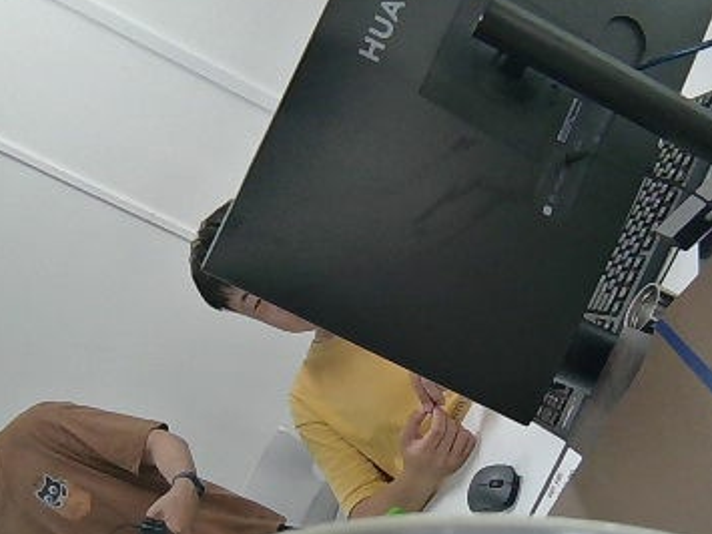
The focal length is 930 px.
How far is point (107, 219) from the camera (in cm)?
258.5
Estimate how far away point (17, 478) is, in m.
2.032
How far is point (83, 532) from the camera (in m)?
2.006
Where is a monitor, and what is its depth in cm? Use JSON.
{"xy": [434, 197], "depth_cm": 78.4}
